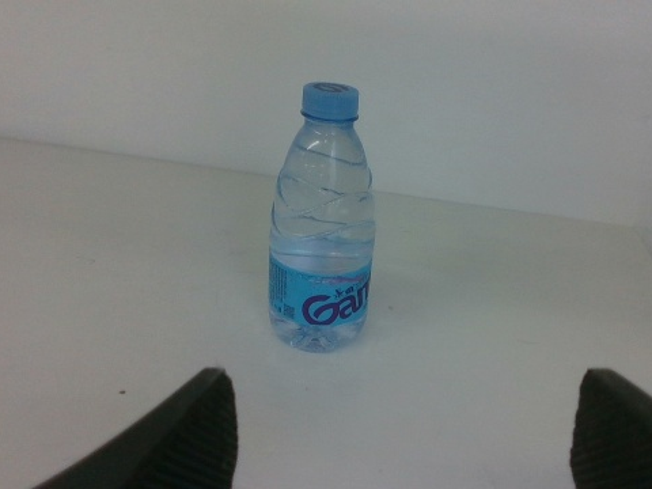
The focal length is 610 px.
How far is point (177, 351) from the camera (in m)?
0.399
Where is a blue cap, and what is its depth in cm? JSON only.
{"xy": [330, 99], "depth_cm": 34.6}
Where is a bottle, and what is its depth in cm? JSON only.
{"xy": [321, 237], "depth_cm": 36.6}
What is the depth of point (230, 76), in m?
0.629
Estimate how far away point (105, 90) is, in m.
0.648
